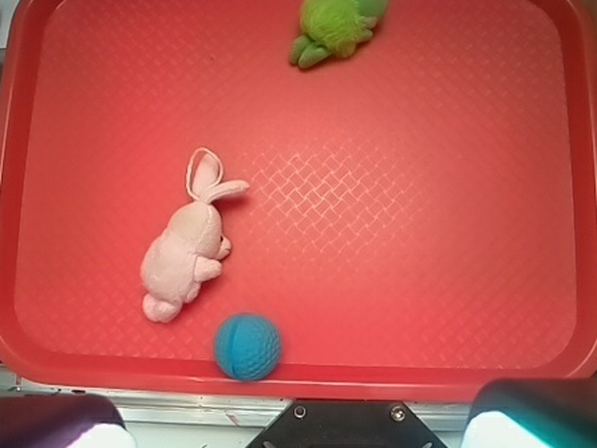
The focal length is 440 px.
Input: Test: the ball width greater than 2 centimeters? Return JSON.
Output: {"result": true}
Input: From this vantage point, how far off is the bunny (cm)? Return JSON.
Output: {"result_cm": 28.2}
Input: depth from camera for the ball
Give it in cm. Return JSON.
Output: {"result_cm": 27.4}
